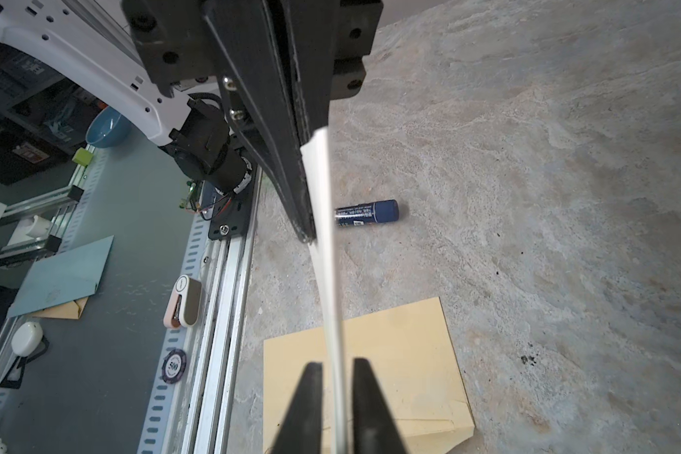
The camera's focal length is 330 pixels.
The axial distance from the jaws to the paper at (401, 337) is 18.9 cm.
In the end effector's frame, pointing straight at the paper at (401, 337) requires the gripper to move down.
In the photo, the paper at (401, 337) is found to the right of the gripper.
